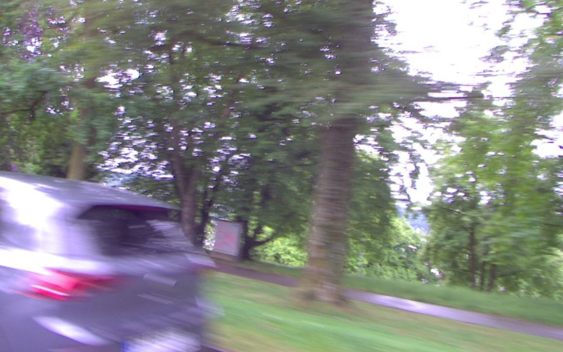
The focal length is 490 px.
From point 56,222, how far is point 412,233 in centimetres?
5925

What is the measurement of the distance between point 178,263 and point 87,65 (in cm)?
497

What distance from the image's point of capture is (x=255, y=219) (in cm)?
1923

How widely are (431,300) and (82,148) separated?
36.2ft

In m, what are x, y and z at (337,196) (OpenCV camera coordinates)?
(1.05, 0.39, 9.51)

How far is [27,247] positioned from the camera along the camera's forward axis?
8.57ft

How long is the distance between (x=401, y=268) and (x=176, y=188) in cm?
4256

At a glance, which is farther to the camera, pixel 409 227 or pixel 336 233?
pixel 409 227

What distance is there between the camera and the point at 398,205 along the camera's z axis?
64.5ft

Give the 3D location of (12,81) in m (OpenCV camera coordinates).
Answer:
(-7.39, -2.50, 12.97)

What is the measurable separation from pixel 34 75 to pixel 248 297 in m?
8.08

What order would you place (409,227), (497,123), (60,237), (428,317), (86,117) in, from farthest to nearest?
(409,227) → (86,117) → (428,317) → (497,123) → (60,237)

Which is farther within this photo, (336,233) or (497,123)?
(336,233)

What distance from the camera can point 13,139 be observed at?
56.8 feet

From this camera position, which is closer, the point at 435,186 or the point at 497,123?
the point at 497,123

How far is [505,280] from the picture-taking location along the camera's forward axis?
3072 cm

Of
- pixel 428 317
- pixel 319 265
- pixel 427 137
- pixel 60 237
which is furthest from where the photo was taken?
pixel 427 137

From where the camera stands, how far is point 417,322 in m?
9.70

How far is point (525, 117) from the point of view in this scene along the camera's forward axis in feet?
24.0

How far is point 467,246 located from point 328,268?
81.3 ft

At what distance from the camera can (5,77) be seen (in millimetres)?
12696

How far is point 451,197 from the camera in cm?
3090

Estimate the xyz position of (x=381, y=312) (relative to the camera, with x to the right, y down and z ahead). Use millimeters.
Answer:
(2113, 2796, 10496)
